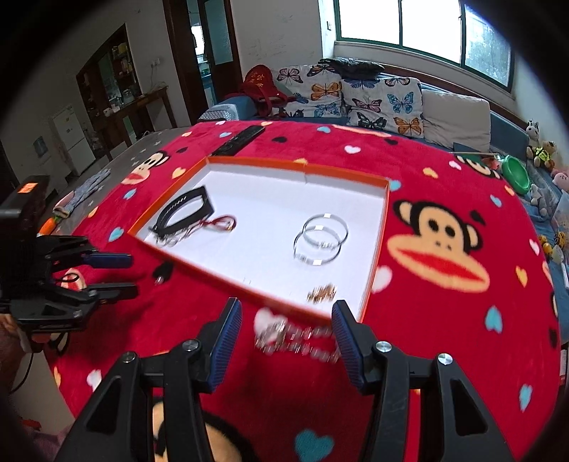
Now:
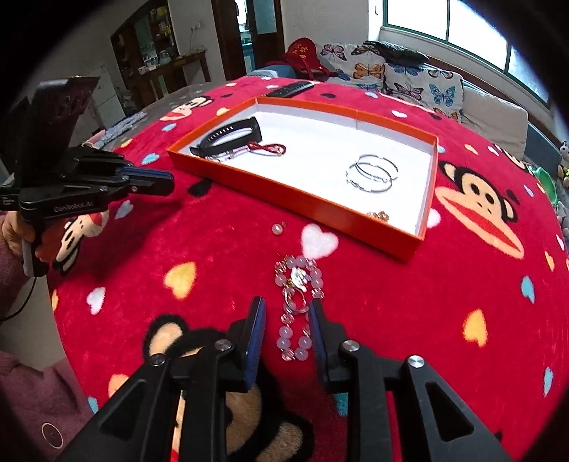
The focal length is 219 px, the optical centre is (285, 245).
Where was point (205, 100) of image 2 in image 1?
[162, 156]
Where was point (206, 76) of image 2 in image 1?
[169, 113]
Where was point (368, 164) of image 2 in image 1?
[315, 229]
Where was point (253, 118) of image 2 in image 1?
[203, 187]
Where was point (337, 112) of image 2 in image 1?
[285, 167]
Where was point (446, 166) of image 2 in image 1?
[402, 206]
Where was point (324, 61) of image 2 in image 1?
[281, 87]
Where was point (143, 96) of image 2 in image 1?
[111, 135]
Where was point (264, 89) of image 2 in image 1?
[217, 139]
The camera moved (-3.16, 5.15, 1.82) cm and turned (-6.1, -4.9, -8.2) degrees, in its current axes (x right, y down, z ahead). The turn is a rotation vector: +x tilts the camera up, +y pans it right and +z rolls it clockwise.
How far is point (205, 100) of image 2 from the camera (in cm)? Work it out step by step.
Match in image 1: (162, 156)
Lens distortion: too large to triangulate
Depth ≈ 41.6 cm
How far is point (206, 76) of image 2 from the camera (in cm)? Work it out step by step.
Match in image 1: (169, 113)
Lens distortion: too large to triangulate
Depth ≈ 199.2 cm
